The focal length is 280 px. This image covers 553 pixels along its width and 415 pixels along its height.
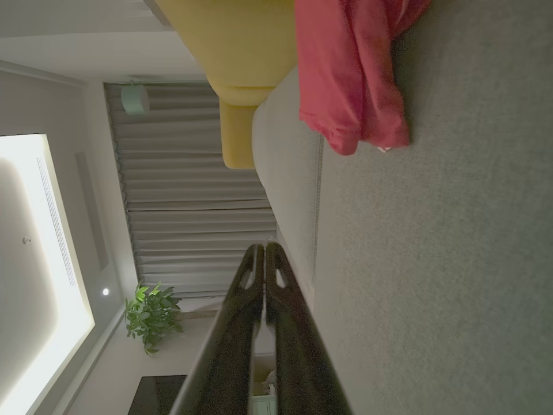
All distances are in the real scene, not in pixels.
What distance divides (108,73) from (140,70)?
34.5cm

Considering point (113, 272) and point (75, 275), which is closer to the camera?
point (75, 275)

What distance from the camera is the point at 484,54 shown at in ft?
0.440

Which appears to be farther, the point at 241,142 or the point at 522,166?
the point at 241,142

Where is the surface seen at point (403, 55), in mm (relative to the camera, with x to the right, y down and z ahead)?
(82, -98, 193)

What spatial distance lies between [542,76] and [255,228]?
12.776 ft

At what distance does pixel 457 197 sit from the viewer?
0.487ft

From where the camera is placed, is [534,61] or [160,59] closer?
[534,61]

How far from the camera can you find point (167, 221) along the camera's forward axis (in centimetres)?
380.8

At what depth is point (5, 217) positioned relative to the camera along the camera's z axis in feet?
7.390

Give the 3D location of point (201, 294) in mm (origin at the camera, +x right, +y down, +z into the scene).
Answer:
(-1131, 1304, 4134)

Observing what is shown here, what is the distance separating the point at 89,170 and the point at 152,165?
729mm

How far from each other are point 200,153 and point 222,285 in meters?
1.880

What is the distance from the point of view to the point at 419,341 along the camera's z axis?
0.572ft

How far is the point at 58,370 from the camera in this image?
2.483 metres

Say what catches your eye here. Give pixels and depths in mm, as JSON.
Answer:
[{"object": "garment", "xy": [354, 80], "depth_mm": 186}]

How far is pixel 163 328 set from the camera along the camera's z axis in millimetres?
3202

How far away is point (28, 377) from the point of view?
91.62 inches
